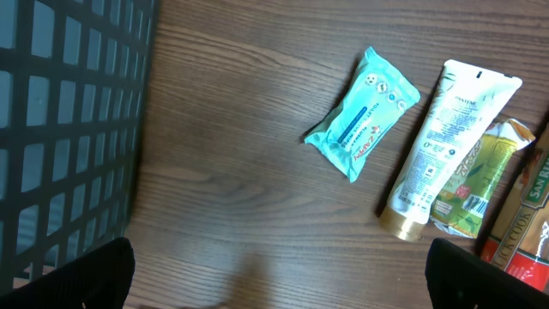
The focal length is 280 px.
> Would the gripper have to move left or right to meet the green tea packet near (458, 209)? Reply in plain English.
Looks like right.
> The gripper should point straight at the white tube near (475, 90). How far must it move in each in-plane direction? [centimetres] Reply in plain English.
Shift it 22.4 centimeters to the right and 0.2 centimeters up.
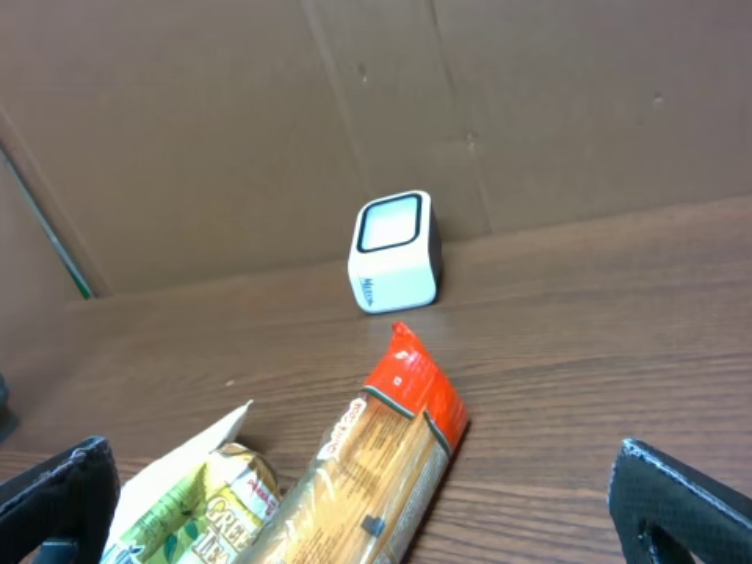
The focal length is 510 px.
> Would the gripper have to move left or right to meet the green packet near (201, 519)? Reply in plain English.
Looks like left.
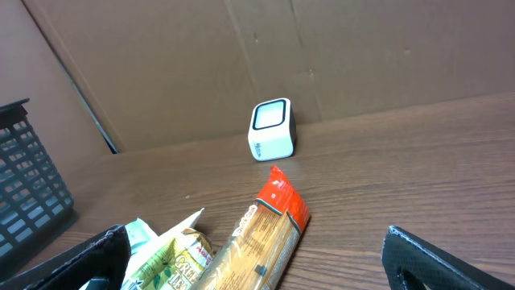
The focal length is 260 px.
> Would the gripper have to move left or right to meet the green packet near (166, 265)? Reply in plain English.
Looks like left.
